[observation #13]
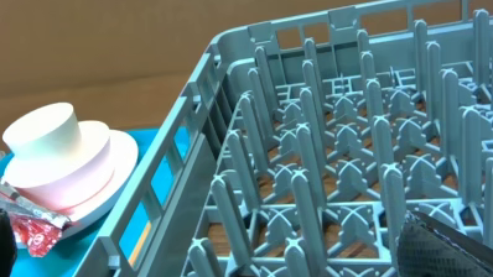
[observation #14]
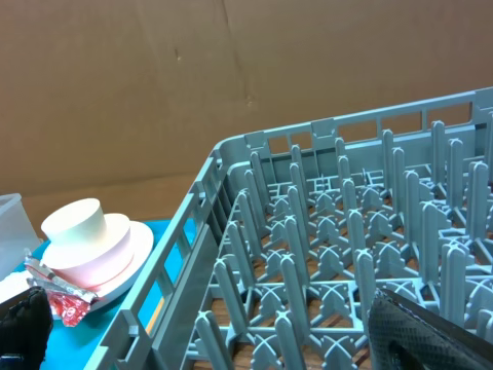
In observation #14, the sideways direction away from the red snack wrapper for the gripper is right.
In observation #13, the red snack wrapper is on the left.
